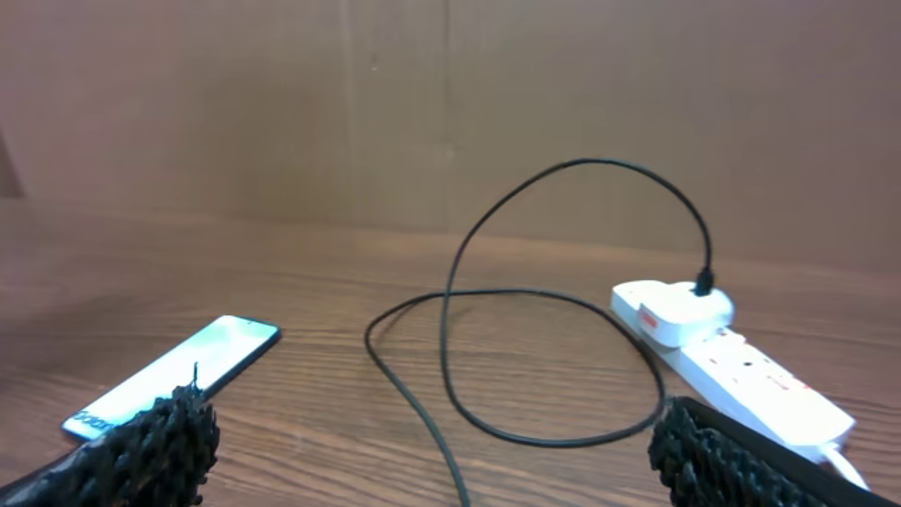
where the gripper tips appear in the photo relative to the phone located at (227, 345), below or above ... below
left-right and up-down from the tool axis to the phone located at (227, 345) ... 201 mm left and 178 mm down
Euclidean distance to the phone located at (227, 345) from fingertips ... 378 mm
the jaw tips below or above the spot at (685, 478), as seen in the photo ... above
